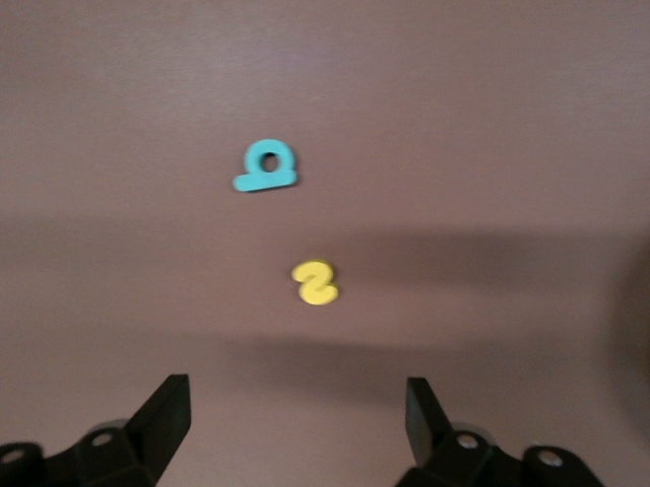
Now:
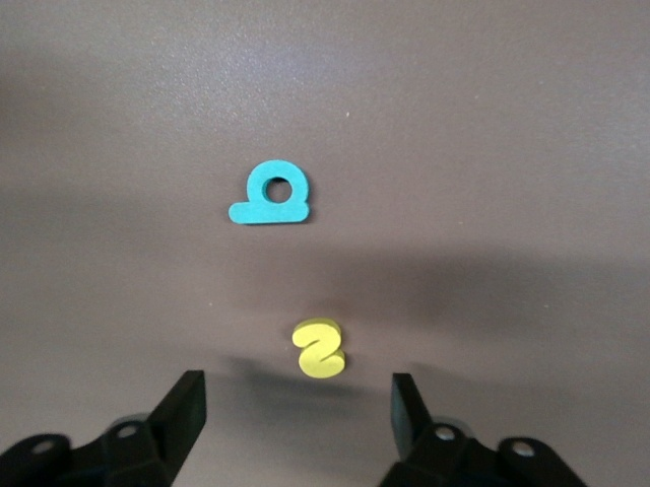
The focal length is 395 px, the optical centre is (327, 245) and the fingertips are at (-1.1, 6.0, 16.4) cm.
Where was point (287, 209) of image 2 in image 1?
[279, 176]
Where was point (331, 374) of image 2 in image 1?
[328, 301]
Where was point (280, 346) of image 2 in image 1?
[282, 283]
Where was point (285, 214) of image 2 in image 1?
[278, 180]
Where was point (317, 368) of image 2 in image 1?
[315, 297]
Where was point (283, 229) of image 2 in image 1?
[277, 192]
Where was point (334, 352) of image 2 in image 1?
[329, 283]
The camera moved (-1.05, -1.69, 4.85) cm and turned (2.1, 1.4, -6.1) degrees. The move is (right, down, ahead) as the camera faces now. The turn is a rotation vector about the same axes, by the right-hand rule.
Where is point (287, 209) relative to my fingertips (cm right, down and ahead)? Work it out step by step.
In image 1: (279, 176)
Lens distortion: small
Corrected for the turn = (279, 176) rotated by (-2.1, -1.4, 6.1) degrees = (276, 185)
Disparity in y = 185 − 209 = -24 px
Pixels from centre = 185 − 245 = -60 px
Depth = (focal length × move down − pixels from centre × move ahead) / disparity = (395 × (-1.69) − (-60) × 4.85) / (-24) = (-667.55 − (-291)) / (-24) = -376.55 / (-24) = 15.7 cm
Right of the camera = (x − centre x) × depth / focal length = (287 − 327) × 15.7 / 395 = -1.6 cm
Down from the camera = (y − centre y) × depth / focal length = (209 − 245) × 15.7 / 395 = -1.4 cm
Offset = (right, down, depth) − fingertips = (-1.6, -1.4, 15.7) − (-1.1, 6.0, 16.4) = (-0.5, -7.4, -0.7) cm
Is that point where the fingertips would close? no
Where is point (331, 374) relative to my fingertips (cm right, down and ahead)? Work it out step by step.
In image 1: (328, 301)
Lens distortion: small
Corrected for the turn = (328, 301) rotated by (-2.1, -1.4, 6.1) degrees = (312, 315)
Disparity in y = 315 − 374 = -59 px
Pixels from centre = 315 − 245 = 70 px
Depth = (focal length × move down − pixels from centre × move ahead) / disparity = (395 × (-1.69) − 70 × 4.85) / (-59) = (-667.55 − 339.5) / (-59) = -1007.05 / (-59) = 17.1 cm
Right of the camera = (x − centre x) × depth / focal length = (331 − 327) × 17.1 / 395 = 0.2 cm
Down from the camera = (y − centre y) × depth / focal length = (374 − 245) × 17.1 / 395 = 5.6 cm
Offset = (right, down, depth) − fingertips = (0.2, 5.6, 17.1) − (-1.1, 6.0, 16.4) = (1.3, -0.4, 0.7) cm
Is that point where the fingertips would close? maybe
